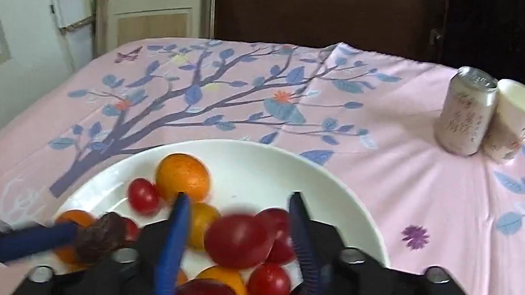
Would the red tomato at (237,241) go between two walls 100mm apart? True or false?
true
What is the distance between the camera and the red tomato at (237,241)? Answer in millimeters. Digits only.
160
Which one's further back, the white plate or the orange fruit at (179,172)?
white plate
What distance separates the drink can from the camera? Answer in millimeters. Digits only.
241
